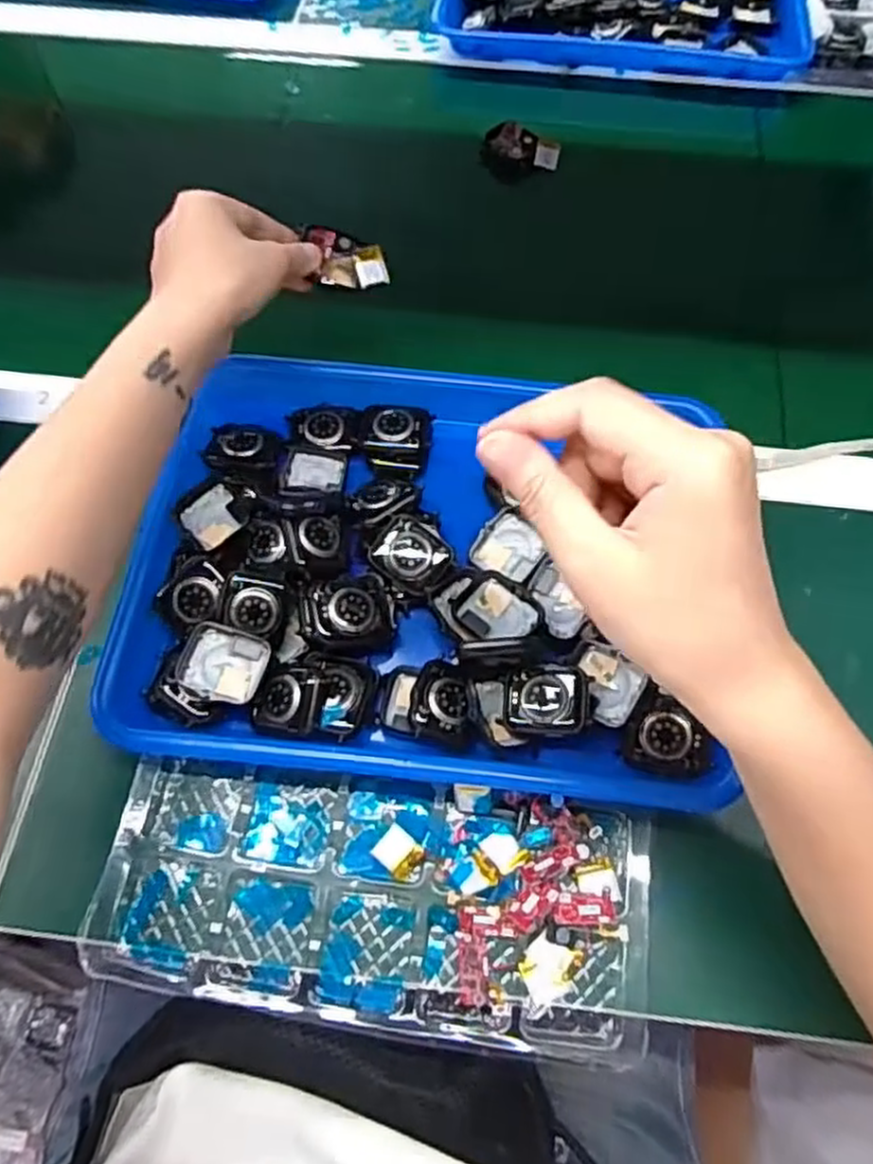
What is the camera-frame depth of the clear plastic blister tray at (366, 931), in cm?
36.5
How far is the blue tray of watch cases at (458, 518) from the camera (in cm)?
42.7
